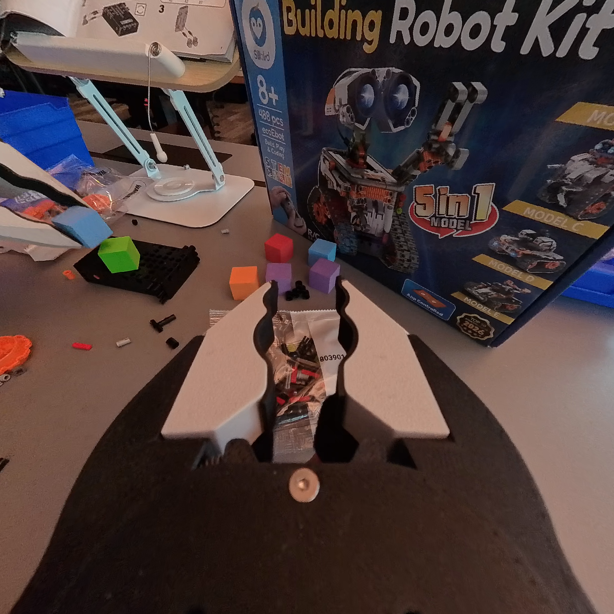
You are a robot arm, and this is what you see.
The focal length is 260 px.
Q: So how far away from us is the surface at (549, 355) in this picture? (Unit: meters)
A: around 0.235 m
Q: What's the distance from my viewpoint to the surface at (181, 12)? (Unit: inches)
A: around 9.8 in
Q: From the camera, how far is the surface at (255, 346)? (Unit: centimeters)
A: around 8.7 cm
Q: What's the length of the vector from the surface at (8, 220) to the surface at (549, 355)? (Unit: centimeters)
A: around 45.7 cm
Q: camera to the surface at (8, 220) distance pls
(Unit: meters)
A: around 0.191 m
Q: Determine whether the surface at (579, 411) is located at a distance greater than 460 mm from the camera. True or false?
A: false
